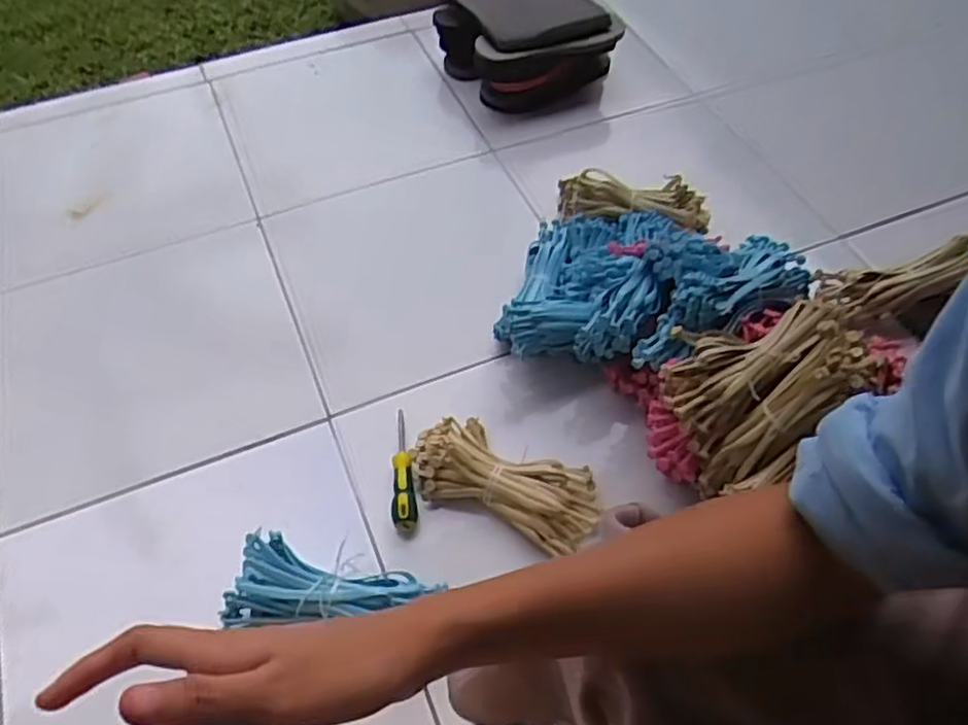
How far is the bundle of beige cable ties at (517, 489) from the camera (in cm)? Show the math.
Edge pixels: (415, 442), (598, 522)
True span ~ 23.0 cm
Span in pixels = sqrt((598 - 415)**2 + (522 - 442)**2) = 200 px
Focal length ~ 740 px
Depth = focal length * true span / span in pixels = 740 * 23.0 / 200 = 85.1 cm
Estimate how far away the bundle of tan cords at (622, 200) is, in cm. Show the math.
Edge pixels: (558, 189), (705, 206)
True span ~ 21.9 cm
Span in pixels = sqrt((705 - 558)**2 + (206 - 189)**2) = 148 px
Depth = focal length * true span / span in pixels = 740 * 21.9 / 148 = 109.5 cm
